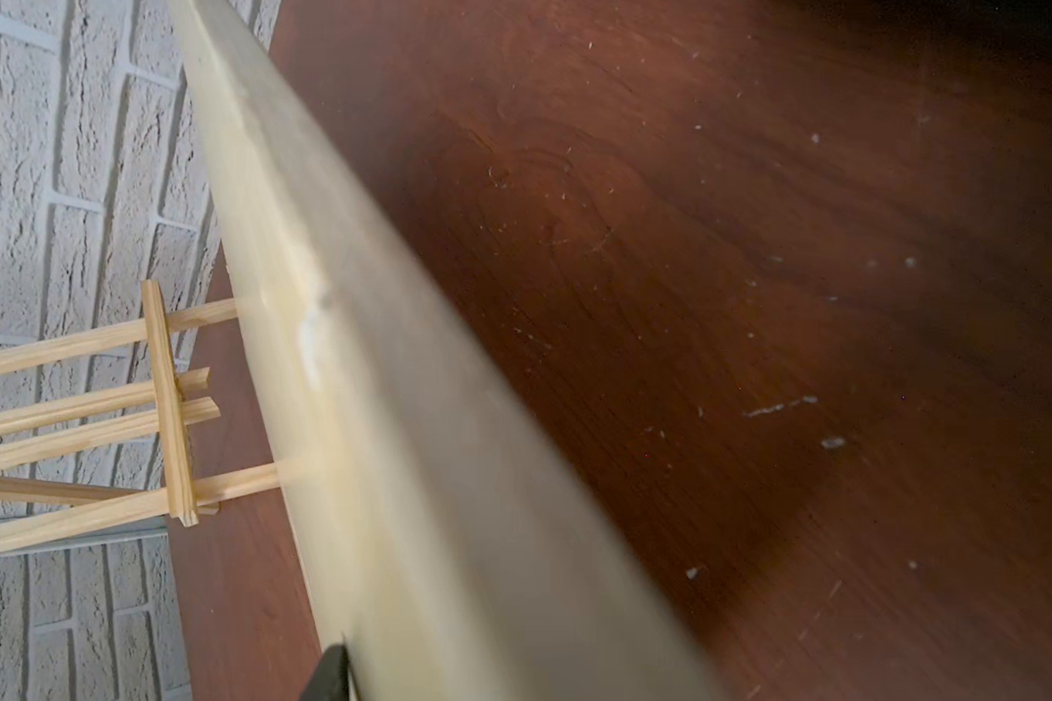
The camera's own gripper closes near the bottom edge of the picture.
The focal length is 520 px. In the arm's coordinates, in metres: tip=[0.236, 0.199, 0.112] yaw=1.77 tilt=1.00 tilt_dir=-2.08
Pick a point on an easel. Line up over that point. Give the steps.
Easel: at (168, 405)
Spot straight below the gripper: (706, 583)
Offset right in the image ≈ -0.342 m
Offset up in the image ≈ 0.063 m
Image right, in the arm's axes = (cos(yaw), sin(yaw)) = (cos(1.77), sin(1.77)) = (-0.198, 0.980)
Image up, in the arm's axes = (-sin(yaw), cos(yaw)) = (-0.980, -0.198)
Move = offset right · image right + offset up · image up = -0.342 · (-0.198, 0.980) + 0.063 · (-0.980, -0.198) = (0.006, -0.348) m
Target = tip + move = (0.236, 0.199) + (0.006, -0.348) = (0.242, -0.149) m
Distance to move = √(0.006² + (-0.348)²) = 0.348 m
Lined up before the move (within 0.02 m)? 0.348 ≥ 0.02, so no
